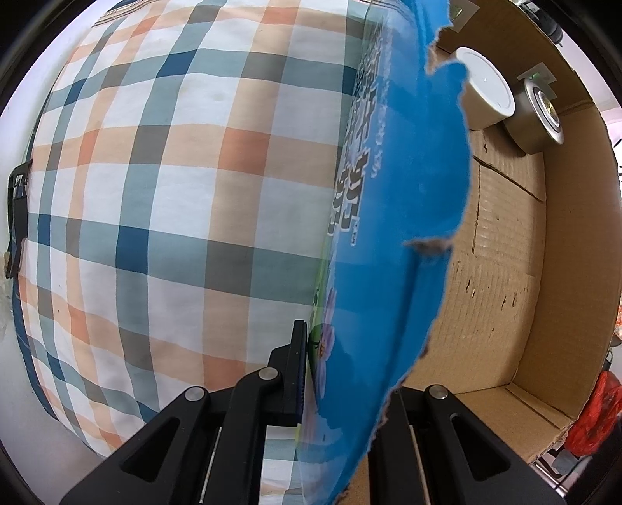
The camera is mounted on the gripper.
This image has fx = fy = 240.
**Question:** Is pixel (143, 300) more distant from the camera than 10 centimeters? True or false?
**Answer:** true

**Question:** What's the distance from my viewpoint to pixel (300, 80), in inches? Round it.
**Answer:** 7 inches

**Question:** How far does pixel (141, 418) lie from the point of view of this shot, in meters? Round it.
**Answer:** 0.21 meters

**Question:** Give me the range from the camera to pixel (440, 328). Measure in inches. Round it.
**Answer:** 9 inches

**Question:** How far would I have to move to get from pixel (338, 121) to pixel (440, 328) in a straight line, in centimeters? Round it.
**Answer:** 23 centimeters

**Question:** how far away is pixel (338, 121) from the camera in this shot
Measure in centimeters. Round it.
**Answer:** 20 centimeters

